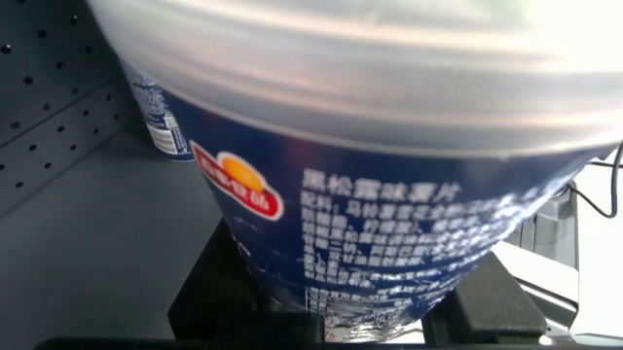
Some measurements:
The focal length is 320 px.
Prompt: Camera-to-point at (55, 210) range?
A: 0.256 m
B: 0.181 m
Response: A

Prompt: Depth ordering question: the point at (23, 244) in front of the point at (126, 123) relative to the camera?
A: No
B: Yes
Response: B

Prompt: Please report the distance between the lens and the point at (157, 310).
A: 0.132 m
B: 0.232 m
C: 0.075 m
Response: B

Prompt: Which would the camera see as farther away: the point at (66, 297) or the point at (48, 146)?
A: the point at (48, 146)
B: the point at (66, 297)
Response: A

